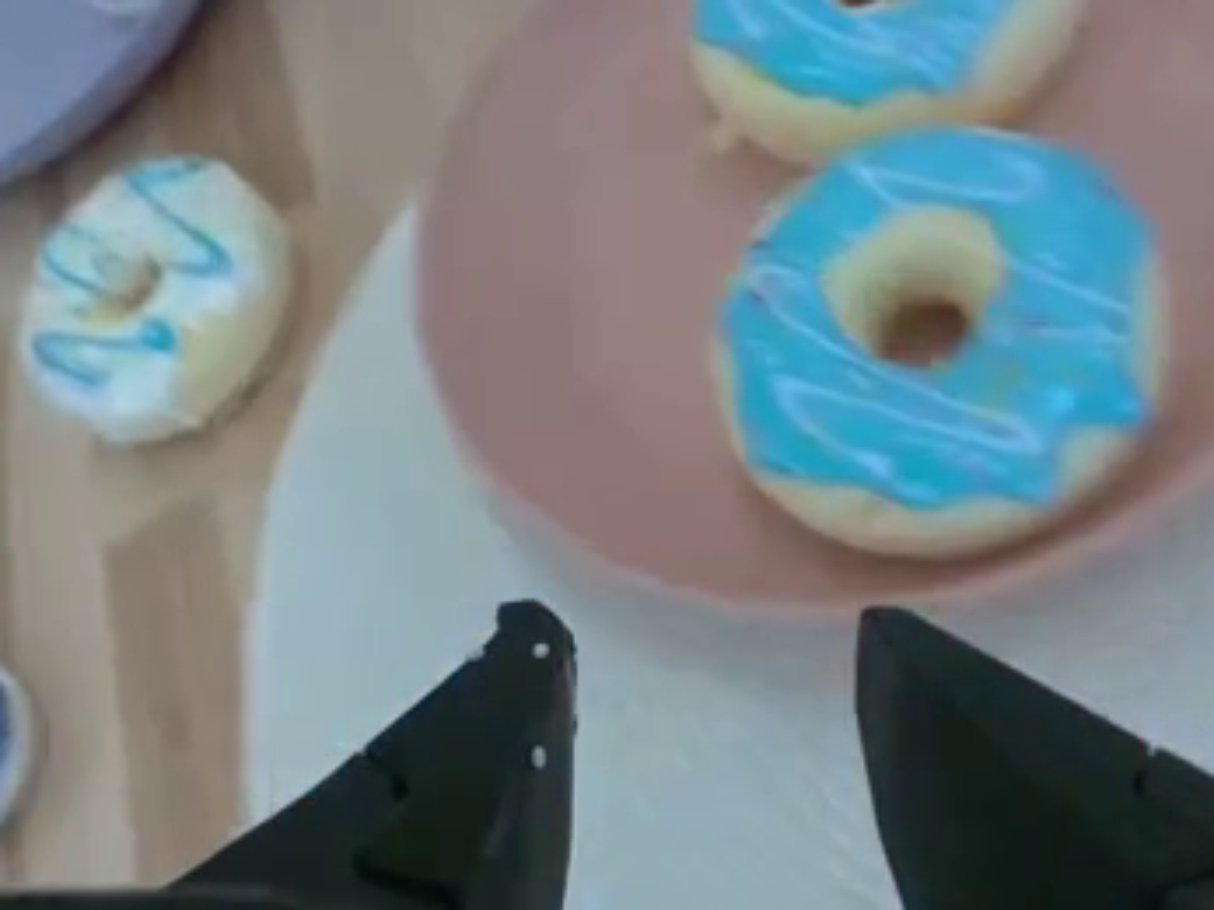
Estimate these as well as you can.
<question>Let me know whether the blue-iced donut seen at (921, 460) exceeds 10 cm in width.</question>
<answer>No</answer>
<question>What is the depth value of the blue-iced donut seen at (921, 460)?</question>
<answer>~0.193 m</answer>
